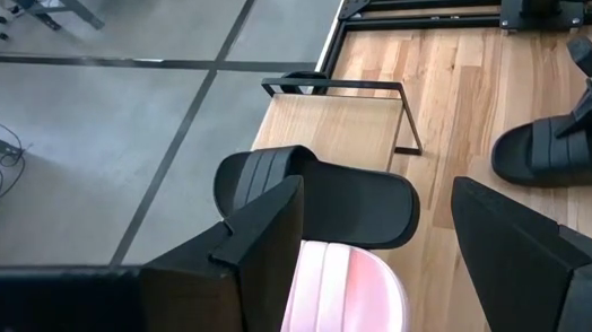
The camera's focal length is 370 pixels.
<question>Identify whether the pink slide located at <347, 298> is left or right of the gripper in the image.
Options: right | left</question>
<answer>left</answer>
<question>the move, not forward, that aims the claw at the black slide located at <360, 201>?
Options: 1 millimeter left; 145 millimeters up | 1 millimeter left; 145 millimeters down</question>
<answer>1 millimeter left; 145 millimeters down</answer>
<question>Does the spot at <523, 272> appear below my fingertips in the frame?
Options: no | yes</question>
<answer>yes</answer>
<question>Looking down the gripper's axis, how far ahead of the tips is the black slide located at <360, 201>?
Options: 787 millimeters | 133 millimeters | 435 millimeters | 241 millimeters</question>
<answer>241 millimeters</answer>
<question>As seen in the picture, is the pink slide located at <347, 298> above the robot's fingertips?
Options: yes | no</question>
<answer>no</answer>
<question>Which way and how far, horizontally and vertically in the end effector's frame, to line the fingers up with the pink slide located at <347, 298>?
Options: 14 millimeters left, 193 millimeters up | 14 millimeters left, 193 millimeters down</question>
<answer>14 millimeters left, 193 millimeters down</answer>
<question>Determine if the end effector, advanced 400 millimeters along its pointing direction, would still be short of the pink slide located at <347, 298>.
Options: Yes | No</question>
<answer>No</answer>
